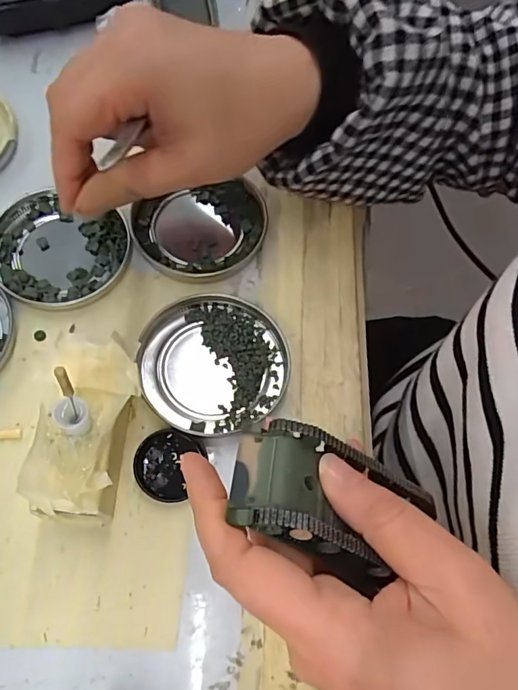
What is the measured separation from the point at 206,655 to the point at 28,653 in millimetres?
79

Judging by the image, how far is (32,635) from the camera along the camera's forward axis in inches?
7.59

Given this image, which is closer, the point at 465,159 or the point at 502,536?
the point at 502,536

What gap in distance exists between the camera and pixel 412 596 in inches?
5.99

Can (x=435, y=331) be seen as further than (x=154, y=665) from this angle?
Yes

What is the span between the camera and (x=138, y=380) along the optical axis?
214 mm

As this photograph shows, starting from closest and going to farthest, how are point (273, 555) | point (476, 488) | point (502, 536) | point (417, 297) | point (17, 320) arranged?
point (273, 555) → point (502, 536) → point (476, 488) → point (17, 320) → point (417, 297)

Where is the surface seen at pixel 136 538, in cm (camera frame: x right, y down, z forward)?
(-5.9, 9.3, 21.6)

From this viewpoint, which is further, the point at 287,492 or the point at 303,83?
the point at 303,83

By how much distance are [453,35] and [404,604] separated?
0.276 m

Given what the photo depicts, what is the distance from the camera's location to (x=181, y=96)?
210 millimetres

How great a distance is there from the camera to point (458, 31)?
0.277 metres

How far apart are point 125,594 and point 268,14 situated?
289 mm

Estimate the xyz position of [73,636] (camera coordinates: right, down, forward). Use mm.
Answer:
(-83, 130, 195)

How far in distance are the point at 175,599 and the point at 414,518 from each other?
117 millimetres

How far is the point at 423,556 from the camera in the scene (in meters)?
0.154

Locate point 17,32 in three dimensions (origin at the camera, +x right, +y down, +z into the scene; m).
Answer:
(-0.167, -0.212, 0.345)

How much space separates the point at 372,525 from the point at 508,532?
0.059 m

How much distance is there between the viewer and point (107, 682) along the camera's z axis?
0.619ft

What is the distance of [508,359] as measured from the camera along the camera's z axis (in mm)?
206

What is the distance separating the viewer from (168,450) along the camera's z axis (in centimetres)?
23.2

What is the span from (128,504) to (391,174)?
0.234 metres

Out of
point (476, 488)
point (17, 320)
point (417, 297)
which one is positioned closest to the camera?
point (476, 488)
